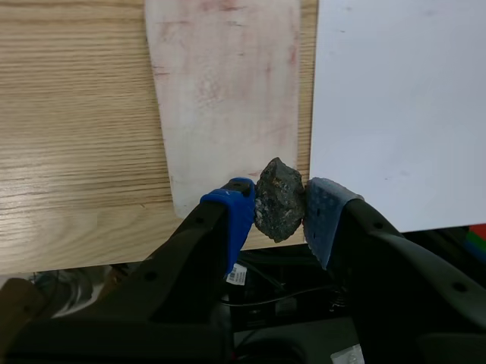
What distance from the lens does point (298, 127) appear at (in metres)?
0.149

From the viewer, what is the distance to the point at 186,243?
0.088 m

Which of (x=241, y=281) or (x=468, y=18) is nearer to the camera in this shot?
(x=468, y=18)

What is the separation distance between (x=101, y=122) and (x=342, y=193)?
108 mm

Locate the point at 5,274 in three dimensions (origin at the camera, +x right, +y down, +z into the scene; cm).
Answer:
(-12.7, 4.6, 15.6)

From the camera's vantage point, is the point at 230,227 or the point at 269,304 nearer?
the point at 230,227

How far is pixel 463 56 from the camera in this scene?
0.148 metres

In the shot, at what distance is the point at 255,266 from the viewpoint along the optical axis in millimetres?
392

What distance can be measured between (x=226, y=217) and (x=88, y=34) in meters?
0.093

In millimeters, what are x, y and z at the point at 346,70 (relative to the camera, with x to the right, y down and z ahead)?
(48, -56, 141)

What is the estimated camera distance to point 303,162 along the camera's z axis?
0.513ft

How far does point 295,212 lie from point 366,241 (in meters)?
0.039

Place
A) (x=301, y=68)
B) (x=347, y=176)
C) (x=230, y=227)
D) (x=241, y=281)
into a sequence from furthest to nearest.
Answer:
(x=241, y=281), (x=347, y=176), (x=301, y=68), (x=230, y=227)

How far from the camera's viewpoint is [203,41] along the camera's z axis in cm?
11.6

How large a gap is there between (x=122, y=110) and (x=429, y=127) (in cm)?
15.7

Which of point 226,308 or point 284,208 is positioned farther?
point 226,308

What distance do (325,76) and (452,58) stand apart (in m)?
0.067

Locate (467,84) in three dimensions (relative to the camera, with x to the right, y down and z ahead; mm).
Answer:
(116, -54, 154)

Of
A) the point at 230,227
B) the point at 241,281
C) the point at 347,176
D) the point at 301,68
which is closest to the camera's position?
the point at 230,227

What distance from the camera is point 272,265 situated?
15.70 inches

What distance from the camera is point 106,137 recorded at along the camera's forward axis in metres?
0.136

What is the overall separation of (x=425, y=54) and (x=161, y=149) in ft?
0.446

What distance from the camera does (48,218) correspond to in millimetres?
147
